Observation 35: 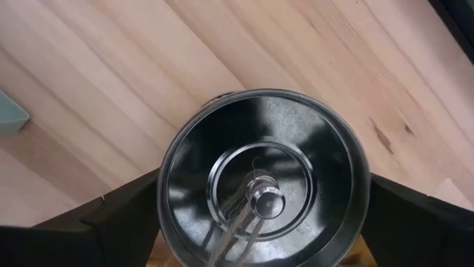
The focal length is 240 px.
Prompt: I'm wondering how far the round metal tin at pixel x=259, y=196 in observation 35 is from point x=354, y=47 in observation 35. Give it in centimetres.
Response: 13.6 cm

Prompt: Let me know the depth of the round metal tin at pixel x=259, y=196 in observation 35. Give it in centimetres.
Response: 7.8 cm

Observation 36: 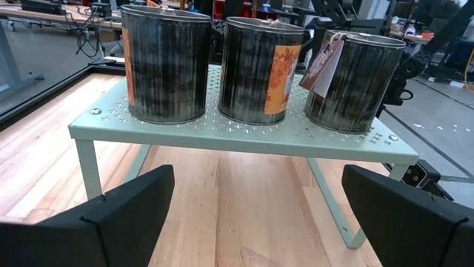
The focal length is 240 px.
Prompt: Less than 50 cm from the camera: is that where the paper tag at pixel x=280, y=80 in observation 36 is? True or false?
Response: True

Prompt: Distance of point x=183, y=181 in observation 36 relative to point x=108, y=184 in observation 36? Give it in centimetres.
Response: 11.1 cm

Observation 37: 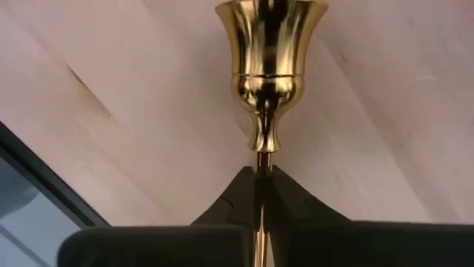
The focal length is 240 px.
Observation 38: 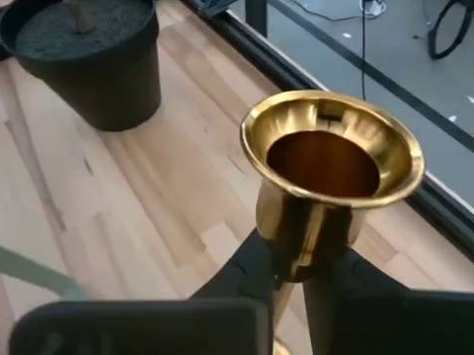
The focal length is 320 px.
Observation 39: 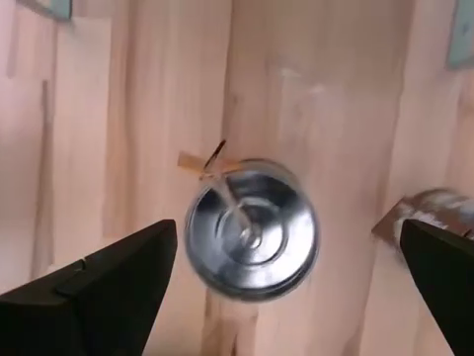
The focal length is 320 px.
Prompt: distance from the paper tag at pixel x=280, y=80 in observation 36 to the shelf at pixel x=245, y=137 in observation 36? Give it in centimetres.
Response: 6.3 cm

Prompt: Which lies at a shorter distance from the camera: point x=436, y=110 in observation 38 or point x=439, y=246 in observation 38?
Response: Point x=439, y=246 in observation 38

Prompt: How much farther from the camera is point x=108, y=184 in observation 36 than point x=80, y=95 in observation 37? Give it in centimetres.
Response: 25.0 cm

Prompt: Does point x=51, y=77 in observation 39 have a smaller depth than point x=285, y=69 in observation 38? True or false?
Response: True

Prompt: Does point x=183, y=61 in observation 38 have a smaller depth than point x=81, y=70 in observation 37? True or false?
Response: False

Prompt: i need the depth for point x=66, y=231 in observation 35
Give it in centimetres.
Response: 5.0 cm

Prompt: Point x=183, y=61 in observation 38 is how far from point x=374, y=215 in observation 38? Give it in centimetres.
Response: 26.5 cm

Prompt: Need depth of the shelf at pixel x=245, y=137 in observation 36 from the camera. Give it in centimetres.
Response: 22.1 cm

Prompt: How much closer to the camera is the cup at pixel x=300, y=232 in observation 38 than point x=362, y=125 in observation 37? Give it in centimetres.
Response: 2.8 cm

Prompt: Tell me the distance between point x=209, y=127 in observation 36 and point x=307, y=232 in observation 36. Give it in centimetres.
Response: 21.9 cm

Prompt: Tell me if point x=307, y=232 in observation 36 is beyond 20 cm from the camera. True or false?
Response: True

